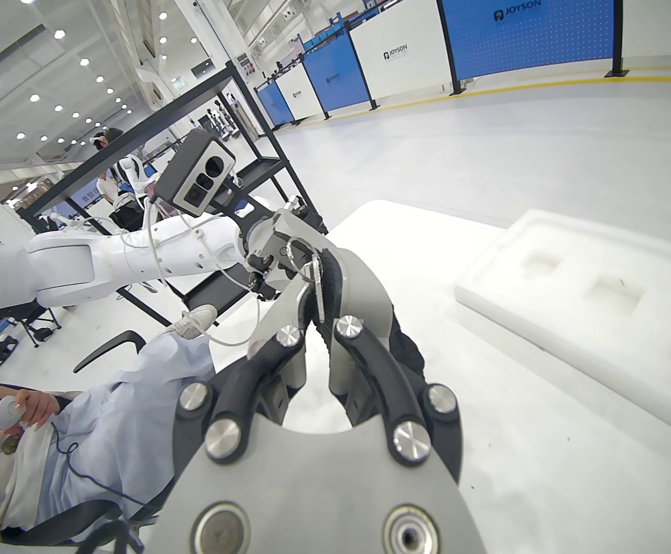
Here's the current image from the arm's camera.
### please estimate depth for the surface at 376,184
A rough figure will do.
around 7 ft

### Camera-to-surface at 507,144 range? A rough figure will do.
around 6 ft

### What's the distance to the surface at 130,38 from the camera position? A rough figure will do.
around 15 ft

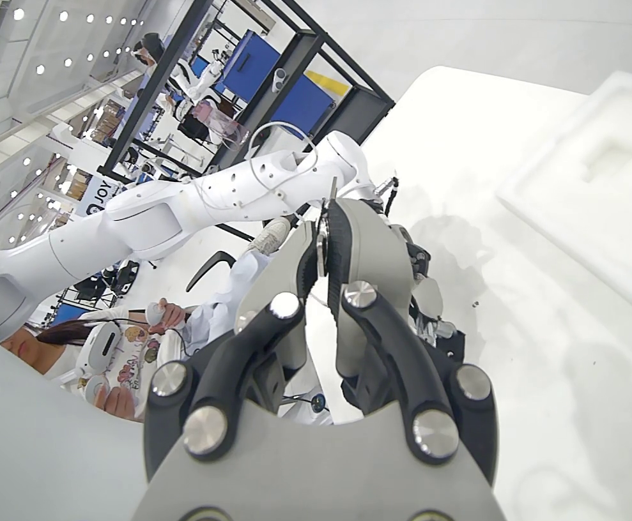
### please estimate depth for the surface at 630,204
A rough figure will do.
around 1 ft

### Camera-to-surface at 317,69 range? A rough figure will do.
around 9 ft

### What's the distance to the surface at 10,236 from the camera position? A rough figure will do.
around 17 ft

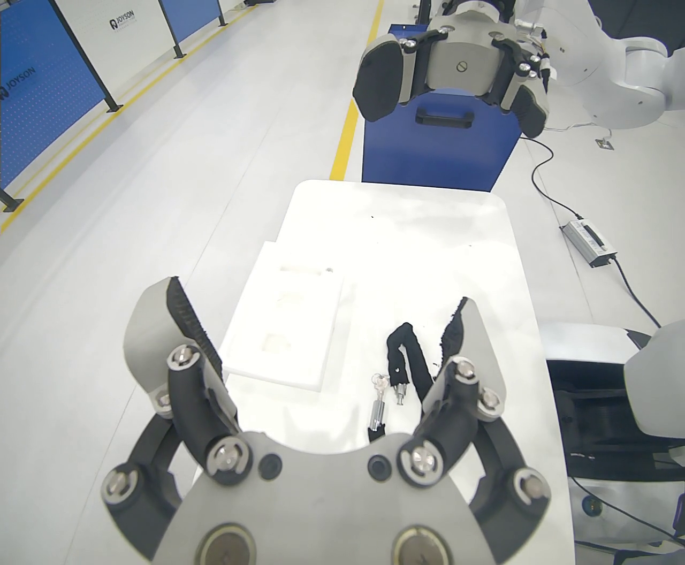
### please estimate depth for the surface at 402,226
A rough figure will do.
around 2 ft

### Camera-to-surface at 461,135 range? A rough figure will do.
around 2 ft

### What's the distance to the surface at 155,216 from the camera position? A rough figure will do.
around 5 ft

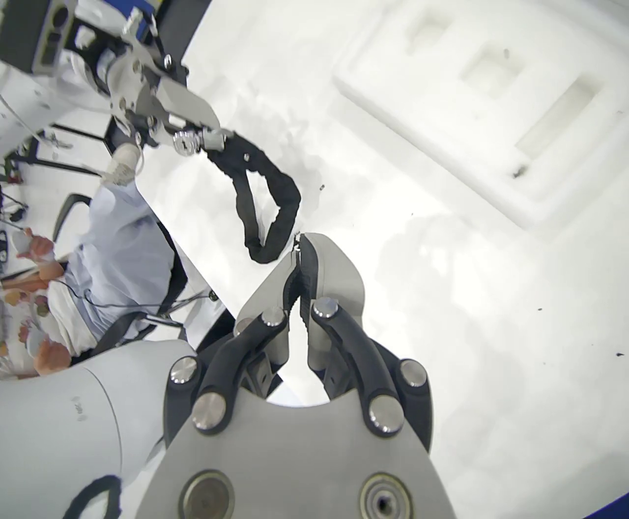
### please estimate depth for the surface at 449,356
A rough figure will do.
around 1 ft

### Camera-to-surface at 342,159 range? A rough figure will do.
around 1 ft

